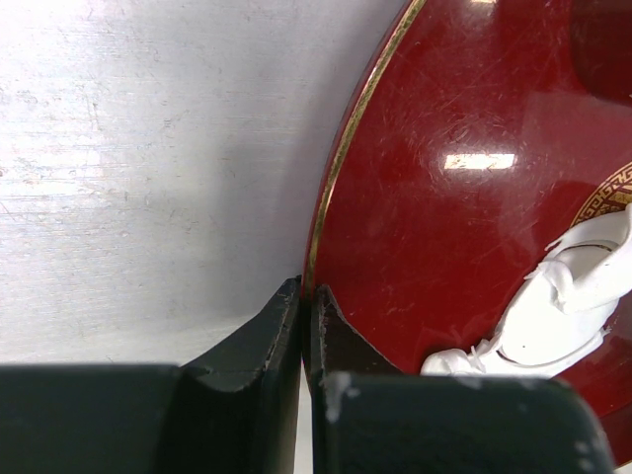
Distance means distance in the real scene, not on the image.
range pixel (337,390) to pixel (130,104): 10.5 centimeters.
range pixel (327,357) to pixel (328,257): 6.2 centimeters.
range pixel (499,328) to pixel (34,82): 18.4 centimeters.
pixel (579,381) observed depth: 21.7 centimeters.
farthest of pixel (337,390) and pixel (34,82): Pixel (34,82).
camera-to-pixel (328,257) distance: 14.1 centimeters.
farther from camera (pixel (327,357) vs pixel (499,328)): Pixel (499,328).
